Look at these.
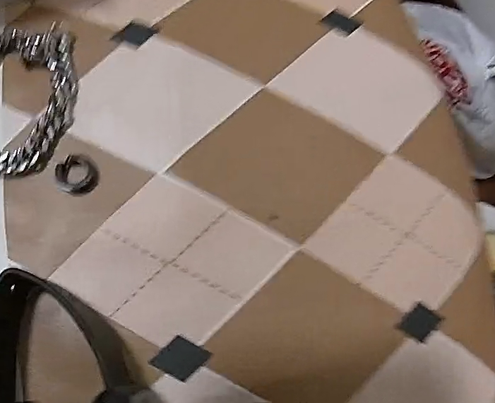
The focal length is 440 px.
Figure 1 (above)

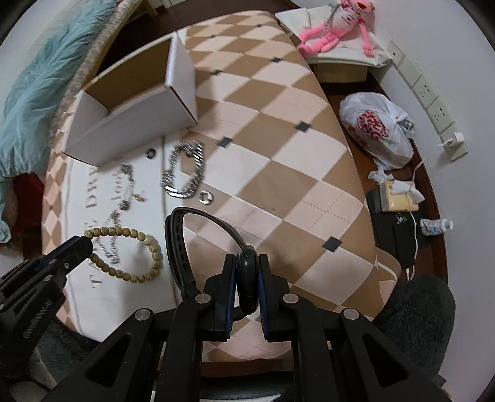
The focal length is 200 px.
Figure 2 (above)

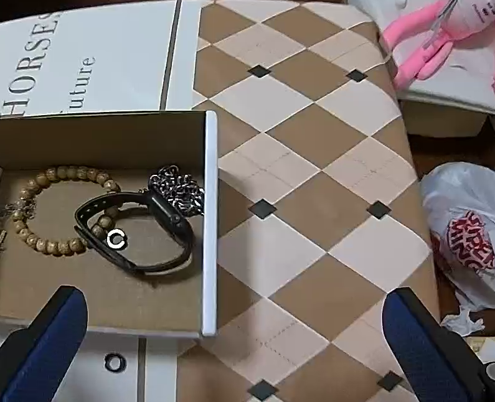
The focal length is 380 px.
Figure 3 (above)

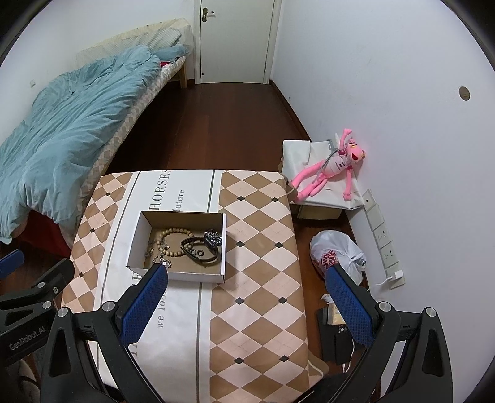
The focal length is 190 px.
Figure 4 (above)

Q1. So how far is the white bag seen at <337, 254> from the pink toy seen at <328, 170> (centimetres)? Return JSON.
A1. {"answer_cm": 38.8}

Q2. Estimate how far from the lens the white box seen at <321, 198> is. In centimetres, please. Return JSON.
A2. {"answer_cm": 80.4}

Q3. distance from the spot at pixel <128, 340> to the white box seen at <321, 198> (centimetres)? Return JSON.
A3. {"answer_cm": 84.9}

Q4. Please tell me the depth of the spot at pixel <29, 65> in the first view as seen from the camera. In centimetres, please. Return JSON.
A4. {"answer_cm": 14.8}

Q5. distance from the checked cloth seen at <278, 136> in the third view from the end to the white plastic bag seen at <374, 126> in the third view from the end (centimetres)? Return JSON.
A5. {"answer_cm": 43.5}

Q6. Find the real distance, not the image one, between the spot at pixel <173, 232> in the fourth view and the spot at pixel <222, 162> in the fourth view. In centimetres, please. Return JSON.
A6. {"answer_cm": 85.1}

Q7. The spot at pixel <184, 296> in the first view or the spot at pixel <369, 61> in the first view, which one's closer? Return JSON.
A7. {"answer": "spot at pixel <184, 296> in the first view"}

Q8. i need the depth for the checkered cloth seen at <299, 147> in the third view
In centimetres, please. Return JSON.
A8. {"answer_cm": 27.8}

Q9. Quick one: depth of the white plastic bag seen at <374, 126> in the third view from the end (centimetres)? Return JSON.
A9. {"answer_cm": 44.0}

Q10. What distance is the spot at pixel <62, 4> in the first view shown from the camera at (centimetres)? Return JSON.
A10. {"answer_cm": 15.8}

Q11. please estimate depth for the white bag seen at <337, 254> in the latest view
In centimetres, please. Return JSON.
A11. {"answer_cm": 68.6}

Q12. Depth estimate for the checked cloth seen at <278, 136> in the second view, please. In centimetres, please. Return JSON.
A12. {"answer_cm": 19.1}

